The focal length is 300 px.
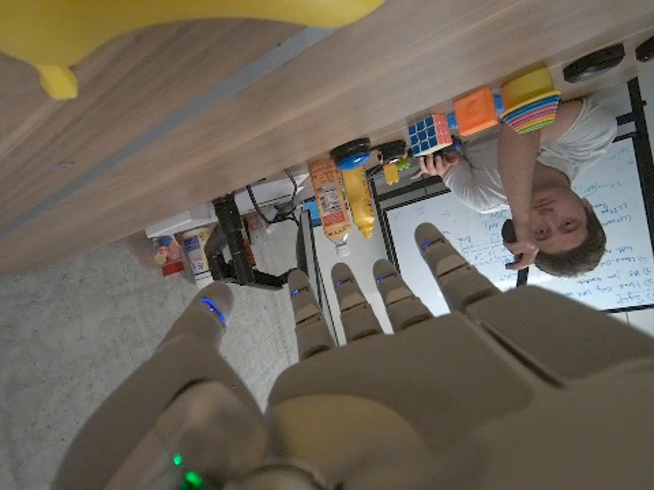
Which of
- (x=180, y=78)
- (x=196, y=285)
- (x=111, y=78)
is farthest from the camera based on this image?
(x=196, y=285)

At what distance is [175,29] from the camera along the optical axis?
0.482 feet

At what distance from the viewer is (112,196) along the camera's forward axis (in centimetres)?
35.4

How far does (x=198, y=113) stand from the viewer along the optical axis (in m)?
0.23

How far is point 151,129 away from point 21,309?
782 millimetres

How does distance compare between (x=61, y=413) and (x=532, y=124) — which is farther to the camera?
(x=61, y=413)

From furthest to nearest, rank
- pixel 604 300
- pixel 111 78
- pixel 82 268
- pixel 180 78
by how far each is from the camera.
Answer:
pixel 604 300, pixel 82 268, pixel 180 78, pixel 111 78

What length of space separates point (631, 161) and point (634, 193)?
0.464 ft

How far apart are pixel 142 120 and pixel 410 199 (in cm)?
189.5

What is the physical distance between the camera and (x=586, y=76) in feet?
1.88

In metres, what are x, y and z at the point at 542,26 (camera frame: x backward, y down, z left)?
(-0.289, -0.174, -0.186)

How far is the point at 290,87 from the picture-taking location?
0.794 feet

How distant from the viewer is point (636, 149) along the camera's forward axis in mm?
1537

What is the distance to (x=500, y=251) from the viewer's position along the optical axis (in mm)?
1744

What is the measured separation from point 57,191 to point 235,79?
0.752ft

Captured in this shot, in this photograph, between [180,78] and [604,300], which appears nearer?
[180,78]

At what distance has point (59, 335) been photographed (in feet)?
2.41

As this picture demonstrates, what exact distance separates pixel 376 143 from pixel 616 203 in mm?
1558

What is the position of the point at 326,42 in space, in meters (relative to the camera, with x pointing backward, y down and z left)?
(-0.201, -0.119, 0.002)

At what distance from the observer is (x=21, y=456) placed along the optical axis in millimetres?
622

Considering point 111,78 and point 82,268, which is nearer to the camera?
point 111,78

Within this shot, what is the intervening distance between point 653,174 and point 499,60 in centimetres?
176.1

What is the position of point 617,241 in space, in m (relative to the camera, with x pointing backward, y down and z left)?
(-1.599, -0.009, -1.407)
